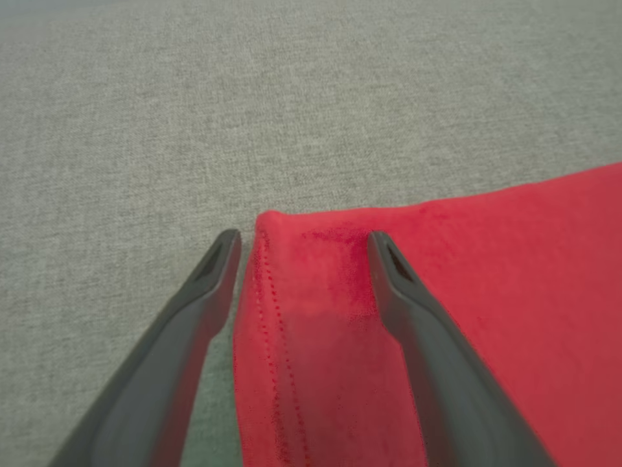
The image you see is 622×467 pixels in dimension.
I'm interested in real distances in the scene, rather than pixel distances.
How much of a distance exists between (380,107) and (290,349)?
10.7 centimetres

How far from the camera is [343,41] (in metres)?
0.156

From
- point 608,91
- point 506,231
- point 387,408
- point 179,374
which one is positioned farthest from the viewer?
point 608,91

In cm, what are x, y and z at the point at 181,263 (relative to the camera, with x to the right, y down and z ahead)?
(-4.5, 1.0, 10.8)

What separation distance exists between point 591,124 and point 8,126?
263 mm

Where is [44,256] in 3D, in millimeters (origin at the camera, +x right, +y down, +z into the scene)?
(-97, 8, 107)

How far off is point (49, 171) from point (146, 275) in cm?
6.5

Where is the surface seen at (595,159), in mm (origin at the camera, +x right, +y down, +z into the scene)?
(121, -31, 133)

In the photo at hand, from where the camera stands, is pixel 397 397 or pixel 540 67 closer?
pixel 397 397

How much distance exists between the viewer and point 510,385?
9.7 cm

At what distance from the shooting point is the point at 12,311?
100 mm

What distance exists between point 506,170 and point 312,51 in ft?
0.340

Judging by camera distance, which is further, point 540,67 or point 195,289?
point 540,67

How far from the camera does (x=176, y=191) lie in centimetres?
11.8

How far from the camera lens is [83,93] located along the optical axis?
0.136 m

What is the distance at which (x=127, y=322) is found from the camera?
0.331ft

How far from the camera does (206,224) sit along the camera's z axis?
4.50 inches

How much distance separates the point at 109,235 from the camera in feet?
0.364

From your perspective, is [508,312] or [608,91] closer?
[508,312]

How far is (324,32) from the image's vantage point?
0.159m

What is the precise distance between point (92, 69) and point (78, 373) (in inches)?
5.41

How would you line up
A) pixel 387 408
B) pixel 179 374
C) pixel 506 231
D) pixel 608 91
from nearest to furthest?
pixel 179 374, pixel 387 408, pixel 506 231, pixel 608 91

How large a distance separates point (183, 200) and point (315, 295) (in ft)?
0.201
